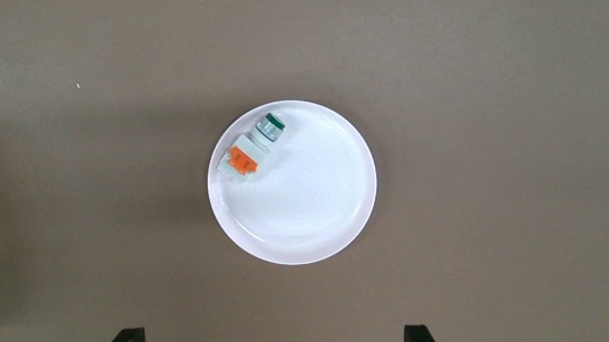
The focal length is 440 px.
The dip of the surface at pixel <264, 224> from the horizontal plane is 3°.
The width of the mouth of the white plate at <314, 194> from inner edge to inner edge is 174 millimeters.
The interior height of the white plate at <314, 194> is 15 millimeters.
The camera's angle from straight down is 11°.
